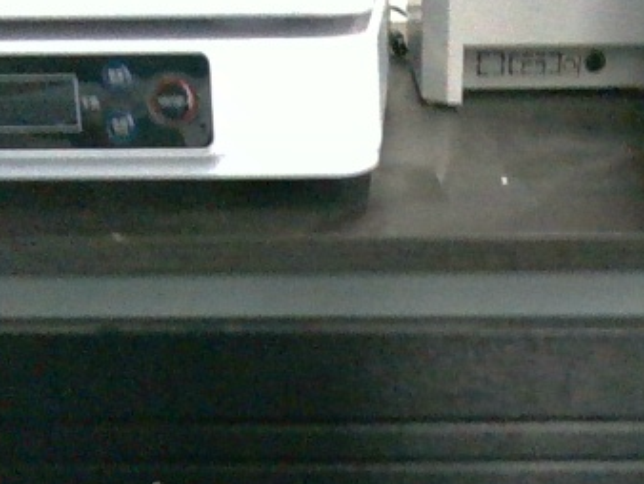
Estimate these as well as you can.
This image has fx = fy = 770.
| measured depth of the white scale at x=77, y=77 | 0.309 m |
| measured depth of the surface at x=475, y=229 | 0.308 m |
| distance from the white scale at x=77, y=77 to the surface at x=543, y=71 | 0.303 m |
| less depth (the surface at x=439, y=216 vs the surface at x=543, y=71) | the surface at x=439, y=216 |
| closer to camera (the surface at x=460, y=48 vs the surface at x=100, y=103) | the surface at x=100, y=103 |
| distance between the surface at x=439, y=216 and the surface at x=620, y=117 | 0.198 m |
